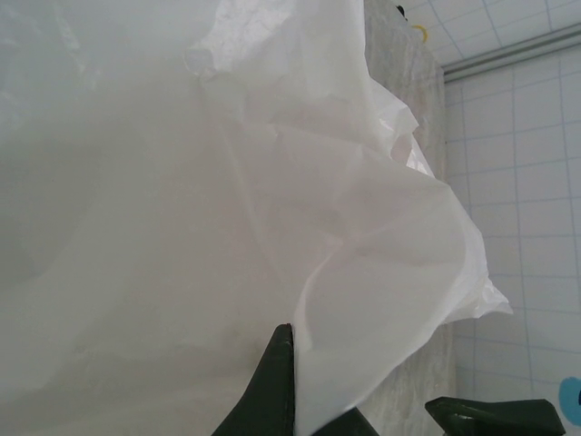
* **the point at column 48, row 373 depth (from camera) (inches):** 6.6
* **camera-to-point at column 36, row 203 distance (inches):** 6.7
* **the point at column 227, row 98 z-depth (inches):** 9.9
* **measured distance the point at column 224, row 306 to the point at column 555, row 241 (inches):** 26.9
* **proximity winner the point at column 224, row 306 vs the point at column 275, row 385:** point at column 275, row 385
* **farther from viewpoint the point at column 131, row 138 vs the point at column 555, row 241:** point at column 555, row 241
